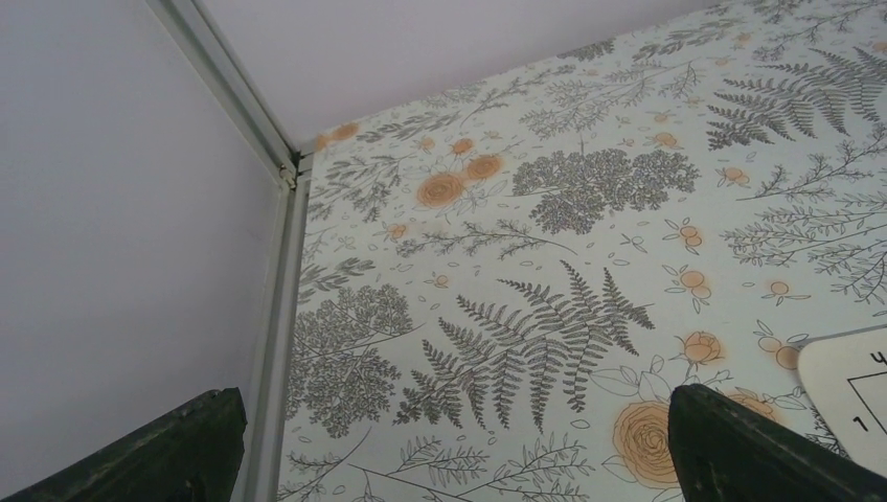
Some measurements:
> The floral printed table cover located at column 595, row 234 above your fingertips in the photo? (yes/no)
Yes.
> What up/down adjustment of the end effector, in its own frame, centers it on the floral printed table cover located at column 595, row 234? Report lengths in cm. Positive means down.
4.8
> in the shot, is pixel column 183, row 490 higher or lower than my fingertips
Lower.
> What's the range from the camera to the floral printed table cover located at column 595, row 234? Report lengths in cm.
30.4
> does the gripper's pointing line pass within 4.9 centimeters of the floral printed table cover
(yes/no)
No.
